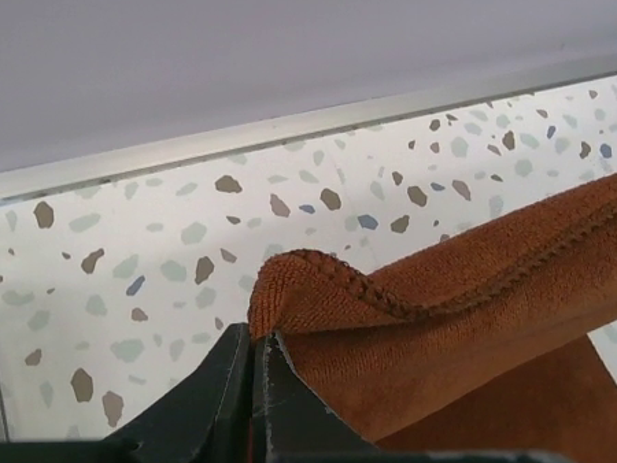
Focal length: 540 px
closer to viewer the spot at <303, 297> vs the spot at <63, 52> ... the spot at <303, 297>
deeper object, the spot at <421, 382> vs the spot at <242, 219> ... the spot at <242, 219>
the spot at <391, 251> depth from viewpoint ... 15.7 inches
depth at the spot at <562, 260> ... 7.2 inches
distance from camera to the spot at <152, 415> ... 3.3 inches
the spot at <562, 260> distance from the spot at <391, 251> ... 8.6 inches
